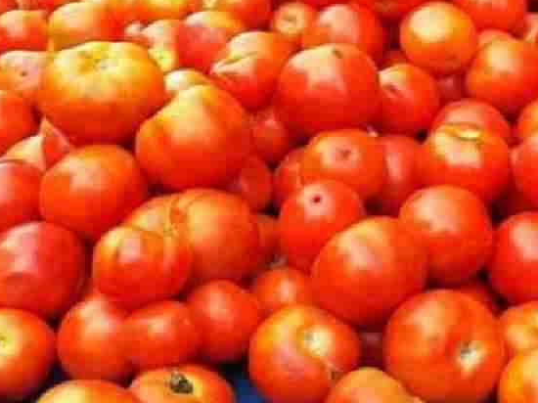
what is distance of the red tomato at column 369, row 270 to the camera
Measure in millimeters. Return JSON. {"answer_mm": 906}
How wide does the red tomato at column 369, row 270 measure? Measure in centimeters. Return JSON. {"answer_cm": 5.9}
